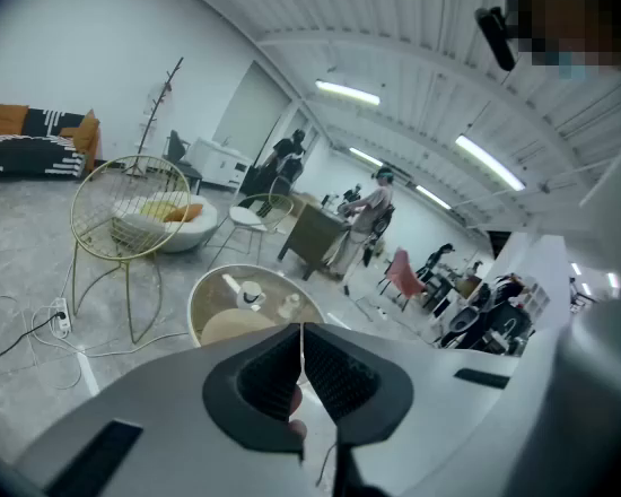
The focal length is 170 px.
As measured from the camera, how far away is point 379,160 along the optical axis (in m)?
4.644

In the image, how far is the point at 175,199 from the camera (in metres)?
1.351

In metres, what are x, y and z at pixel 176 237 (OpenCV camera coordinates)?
(-0.896, -0.064, 0.955)

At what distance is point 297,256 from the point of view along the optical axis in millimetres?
2382

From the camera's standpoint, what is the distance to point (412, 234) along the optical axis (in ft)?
16.141

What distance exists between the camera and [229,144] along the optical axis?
2.939 metres

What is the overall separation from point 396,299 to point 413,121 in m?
3.367

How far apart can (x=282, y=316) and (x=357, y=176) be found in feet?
16.894

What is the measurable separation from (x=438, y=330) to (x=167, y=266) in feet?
13.821

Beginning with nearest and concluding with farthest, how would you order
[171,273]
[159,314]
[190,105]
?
[159,314]
[171,273]
[190,105]

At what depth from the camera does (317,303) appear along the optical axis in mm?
1714

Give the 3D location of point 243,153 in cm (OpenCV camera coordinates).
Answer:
(-151.6, -217.9, 338.0)

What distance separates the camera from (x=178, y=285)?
0.962 meters

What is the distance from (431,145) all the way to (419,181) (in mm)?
2029

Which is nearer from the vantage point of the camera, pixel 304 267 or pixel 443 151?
pixel 304 267

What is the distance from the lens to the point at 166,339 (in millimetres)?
657

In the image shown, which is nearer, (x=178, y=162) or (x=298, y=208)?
(x=178, y=162)

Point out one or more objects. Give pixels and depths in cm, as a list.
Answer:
- mug (247, 291): 56.1 cm
